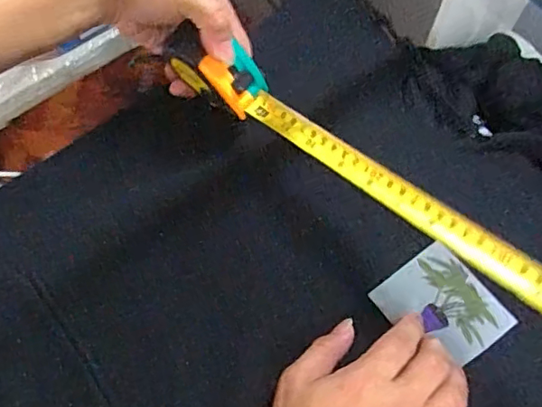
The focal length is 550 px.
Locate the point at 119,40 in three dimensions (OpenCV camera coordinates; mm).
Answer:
(-197, -213, 700)

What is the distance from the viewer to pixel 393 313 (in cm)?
42.9

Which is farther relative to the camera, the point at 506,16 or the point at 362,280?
the point at 506,16

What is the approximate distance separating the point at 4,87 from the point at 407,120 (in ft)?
1.588

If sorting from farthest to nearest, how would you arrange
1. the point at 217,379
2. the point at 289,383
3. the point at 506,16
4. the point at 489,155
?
the point at 506,16 → the point at 489,155 → the point at 217,379 → the point at 289,383

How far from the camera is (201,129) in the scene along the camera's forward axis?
18.46 inches

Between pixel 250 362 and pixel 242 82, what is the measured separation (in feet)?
0.726

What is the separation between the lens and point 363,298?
0.433 metres

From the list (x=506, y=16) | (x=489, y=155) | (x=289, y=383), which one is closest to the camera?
(x=289, y=383)

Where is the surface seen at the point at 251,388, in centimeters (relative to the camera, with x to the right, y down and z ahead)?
(-1.5, 14.4, 42.5)

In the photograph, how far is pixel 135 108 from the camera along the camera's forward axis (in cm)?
48.5

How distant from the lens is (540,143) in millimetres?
496

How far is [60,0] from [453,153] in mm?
341

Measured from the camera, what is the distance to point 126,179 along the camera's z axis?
472 mm

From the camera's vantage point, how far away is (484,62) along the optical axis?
56.0 cm

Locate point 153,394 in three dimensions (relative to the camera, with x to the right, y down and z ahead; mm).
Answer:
(-93, 151, 427)

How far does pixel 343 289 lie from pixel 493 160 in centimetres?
17.4

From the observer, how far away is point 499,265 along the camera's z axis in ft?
1.202

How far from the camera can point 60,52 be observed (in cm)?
68.5

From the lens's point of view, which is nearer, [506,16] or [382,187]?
[382,187]

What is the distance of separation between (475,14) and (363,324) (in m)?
0.346

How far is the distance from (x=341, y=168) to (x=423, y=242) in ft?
0.309
